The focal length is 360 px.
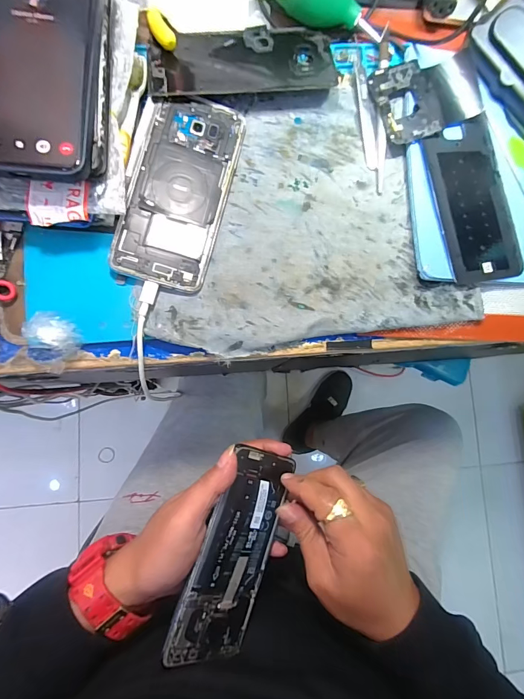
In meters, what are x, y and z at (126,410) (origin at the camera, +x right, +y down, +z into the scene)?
(-0.384, 0.174, 1.008)

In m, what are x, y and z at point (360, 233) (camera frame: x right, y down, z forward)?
(0.084, -0.100, 0.305)

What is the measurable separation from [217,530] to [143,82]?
1.178ft

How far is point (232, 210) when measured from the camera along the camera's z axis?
0.965 feet

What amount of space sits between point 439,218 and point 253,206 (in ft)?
0.51

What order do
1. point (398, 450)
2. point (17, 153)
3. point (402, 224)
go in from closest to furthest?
point (17, 153) → point (402, 224) → point (398, 450)

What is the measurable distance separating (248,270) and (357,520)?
0.691 ft

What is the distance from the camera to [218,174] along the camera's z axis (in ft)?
0.95

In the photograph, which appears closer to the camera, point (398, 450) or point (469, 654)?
point (469, 654)

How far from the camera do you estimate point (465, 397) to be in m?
1.19

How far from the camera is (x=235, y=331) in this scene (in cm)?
28.4

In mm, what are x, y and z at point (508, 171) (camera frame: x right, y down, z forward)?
(221, -160, 319)

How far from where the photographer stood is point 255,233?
296 millimetres

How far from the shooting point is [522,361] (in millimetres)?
1132

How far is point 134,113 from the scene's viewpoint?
0.932 ft

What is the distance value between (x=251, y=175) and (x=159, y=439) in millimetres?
375

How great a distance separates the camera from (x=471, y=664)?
0.28 meters

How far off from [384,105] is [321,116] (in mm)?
52

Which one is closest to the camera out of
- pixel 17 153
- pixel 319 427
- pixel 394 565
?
pixel 17 153

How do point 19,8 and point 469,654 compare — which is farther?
point 469,654

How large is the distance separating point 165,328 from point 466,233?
0.867 ft

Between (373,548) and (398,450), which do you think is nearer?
(373,548)

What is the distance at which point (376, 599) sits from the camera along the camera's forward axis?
25.4 cm
